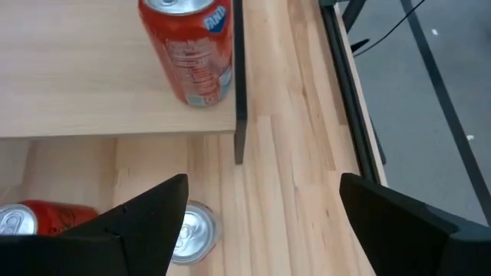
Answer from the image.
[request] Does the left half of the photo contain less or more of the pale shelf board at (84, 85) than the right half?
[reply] more
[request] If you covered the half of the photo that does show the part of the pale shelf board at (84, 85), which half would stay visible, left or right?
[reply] right
